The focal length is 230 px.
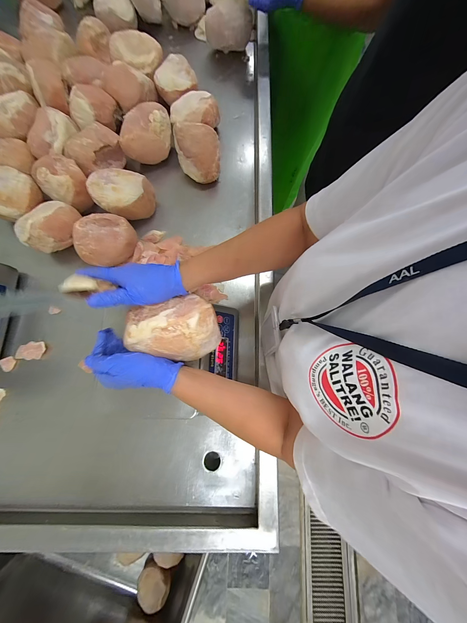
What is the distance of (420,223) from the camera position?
0.555 ft

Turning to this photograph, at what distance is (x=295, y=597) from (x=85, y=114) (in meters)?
2.085

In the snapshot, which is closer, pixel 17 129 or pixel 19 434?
pixel 19 434

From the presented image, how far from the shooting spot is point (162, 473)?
0.476 meters

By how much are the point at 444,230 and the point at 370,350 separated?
100mm

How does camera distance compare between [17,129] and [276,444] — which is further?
[17,129]

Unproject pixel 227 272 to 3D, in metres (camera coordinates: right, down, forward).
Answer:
(-0.010, -0.060, 0.355)

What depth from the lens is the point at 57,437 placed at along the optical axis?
500 millimetres

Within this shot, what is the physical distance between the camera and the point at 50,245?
53.6 centimetres

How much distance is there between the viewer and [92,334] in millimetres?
578

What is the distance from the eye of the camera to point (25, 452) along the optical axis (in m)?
0.481

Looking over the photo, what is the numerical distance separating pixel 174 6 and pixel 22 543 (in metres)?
1.535

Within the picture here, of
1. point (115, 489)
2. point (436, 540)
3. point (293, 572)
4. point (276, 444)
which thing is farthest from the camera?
point (293, 572)

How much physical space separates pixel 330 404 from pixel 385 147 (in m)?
0.265

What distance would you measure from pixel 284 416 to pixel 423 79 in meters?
0.592

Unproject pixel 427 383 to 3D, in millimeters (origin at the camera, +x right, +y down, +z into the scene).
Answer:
(128, 48, 151)

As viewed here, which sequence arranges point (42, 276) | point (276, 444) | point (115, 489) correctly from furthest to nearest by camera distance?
point (42, 276)
point (115, 489)
point (276, 444)

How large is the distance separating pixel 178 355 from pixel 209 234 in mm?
372

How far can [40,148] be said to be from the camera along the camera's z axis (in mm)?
588

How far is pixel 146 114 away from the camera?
1.917ft

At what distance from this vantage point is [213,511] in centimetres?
45.4

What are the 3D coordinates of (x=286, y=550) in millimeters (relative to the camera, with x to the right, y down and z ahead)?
(262, 1185, 1132)

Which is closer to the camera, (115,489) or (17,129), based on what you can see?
(115,489)
